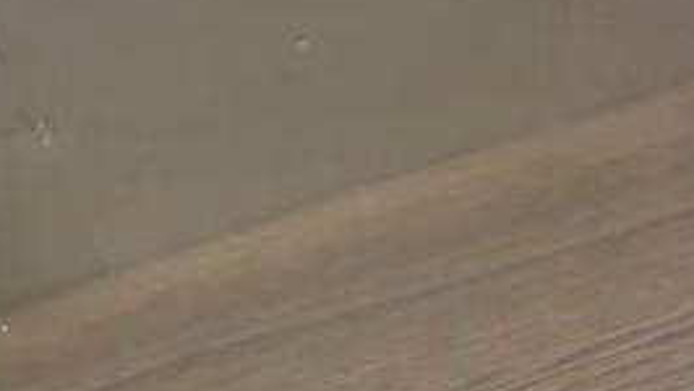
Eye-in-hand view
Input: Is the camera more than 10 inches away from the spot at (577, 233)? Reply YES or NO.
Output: YES
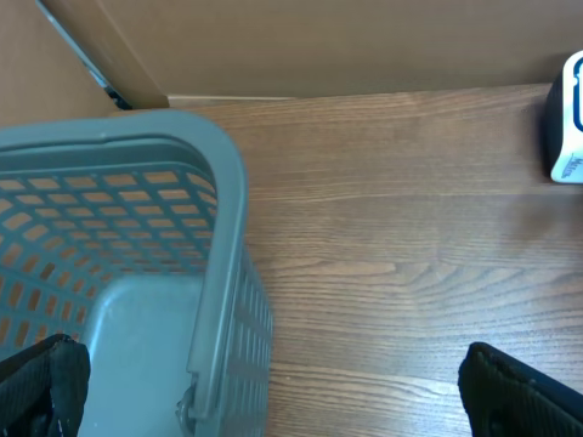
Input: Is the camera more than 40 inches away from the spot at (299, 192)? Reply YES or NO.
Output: NO
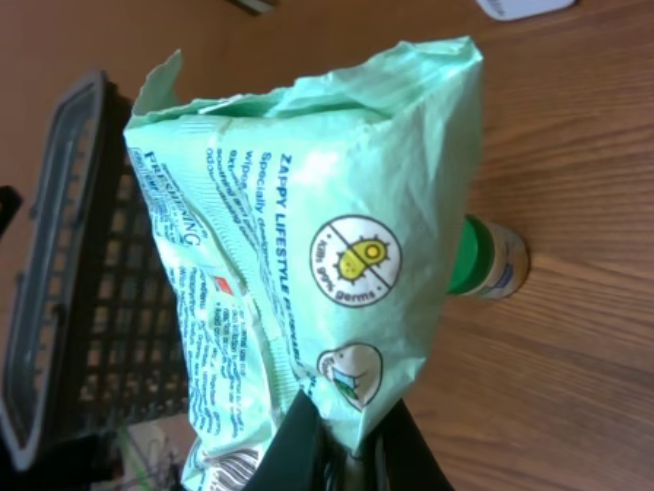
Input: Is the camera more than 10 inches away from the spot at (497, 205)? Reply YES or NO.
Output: YES
